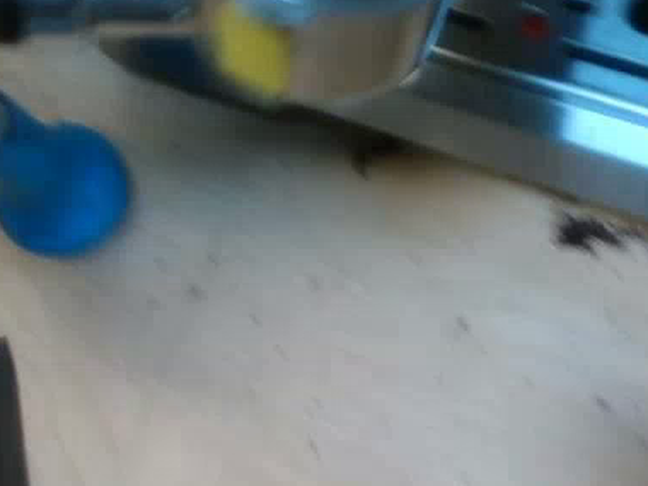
distance from camera to the blue tamper at pixel (55, 190)?
=> about 367 mm
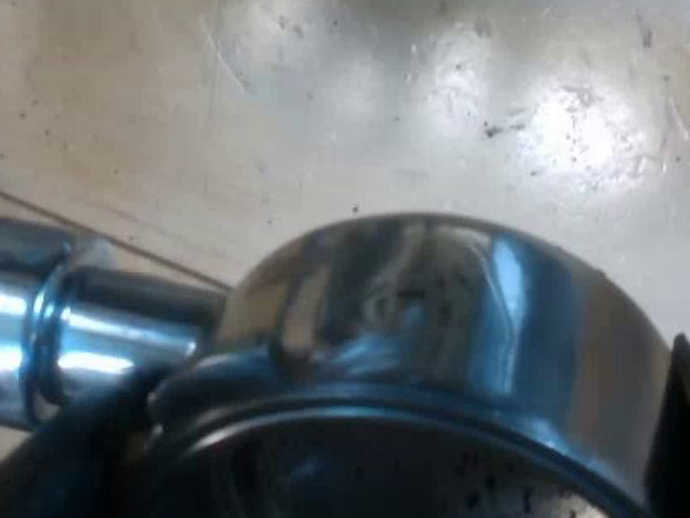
distance from camera to the holder at pixel (401, 319)?
=> about 94 mm
